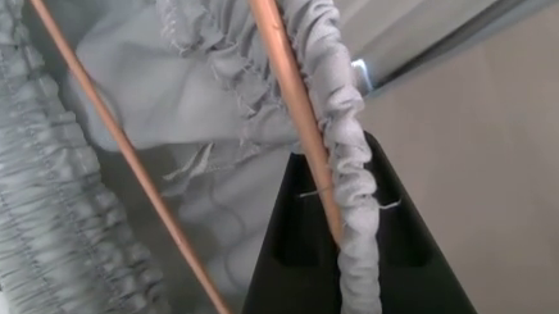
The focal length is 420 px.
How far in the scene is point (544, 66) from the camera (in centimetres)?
97.6

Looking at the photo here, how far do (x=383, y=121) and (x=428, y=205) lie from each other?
324mm

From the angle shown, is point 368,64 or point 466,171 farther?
point 368,64

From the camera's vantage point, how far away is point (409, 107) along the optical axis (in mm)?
1311

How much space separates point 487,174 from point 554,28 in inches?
15.73

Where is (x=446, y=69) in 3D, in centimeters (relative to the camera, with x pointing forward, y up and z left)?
(120.5, 26.2, -50.0)

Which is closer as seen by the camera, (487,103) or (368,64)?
(487,103)

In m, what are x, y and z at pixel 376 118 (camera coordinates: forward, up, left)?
(1.409, 0.134, -0.334)

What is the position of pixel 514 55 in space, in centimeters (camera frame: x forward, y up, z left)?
(103.8, 26.5, -61.4)

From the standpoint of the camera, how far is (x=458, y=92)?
1172 mm

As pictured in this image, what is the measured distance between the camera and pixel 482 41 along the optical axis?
1.113 meters

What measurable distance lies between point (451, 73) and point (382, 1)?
0.293 m

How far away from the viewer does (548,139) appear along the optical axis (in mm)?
970

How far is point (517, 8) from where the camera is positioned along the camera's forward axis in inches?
42.31

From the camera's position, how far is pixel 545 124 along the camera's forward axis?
976 millimetres

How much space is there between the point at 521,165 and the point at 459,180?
0.181 meters

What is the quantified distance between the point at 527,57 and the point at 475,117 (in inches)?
8.00

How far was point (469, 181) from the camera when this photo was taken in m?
1.140

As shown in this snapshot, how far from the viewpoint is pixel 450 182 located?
1.190m

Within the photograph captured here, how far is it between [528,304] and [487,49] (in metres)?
0.677
